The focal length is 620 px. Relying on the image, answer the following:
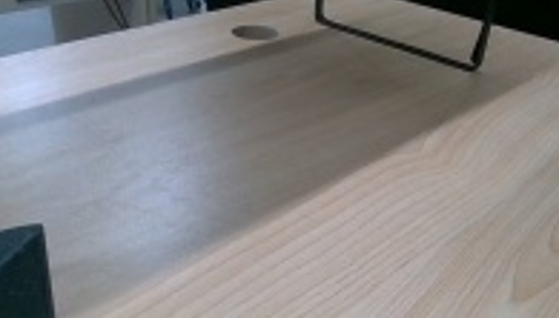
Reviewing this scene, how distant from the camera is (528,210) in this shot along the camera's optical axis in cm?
39.8

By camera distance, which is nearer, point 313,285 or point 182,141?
point 313,285

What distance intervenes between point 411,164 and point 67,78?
1.013ft

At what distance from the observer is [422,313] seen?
306 millimetres

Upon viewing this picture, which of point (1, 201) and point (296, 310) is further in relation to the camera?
point (1, 201)

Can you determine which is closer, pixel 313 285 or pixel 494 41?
pixel 313 285

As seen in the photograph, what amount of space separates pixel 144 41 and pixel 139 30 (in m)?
0.04

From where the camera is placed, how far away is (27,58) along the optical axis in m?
0.59

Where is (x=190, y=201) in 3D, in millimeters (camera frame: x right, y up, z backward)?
(-55, -27, -388)

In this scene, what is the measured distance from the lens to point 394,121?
0.51 m

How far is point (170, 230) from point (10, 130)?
0.18m

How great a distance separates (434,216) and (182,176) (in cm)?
16.6

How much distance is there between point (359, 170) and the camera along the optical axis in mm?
436

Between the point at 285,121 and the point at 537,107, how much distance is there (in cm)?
23.1

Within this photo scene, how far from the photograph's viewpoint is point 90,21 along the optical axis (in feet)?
7.05

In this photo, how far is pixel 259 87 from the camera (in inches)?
22.06

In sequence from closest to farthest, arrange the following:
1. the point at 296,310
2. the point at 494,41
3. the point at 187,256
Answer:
the point at 296,310 < the point at 187,256 < the point at 494,41

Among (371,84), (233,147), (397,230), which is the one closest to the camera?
(397,230)

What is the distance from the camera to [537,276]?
0.34 meters

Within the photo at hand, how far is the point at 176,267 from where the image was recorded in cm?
32.9

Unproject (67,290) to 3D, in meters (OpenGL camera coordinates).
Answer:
(-0.106, -0.066, -0.310)

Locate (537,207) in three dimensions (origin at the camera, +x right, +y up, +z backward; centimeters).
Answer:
(16.9, -3.2, -40.4)
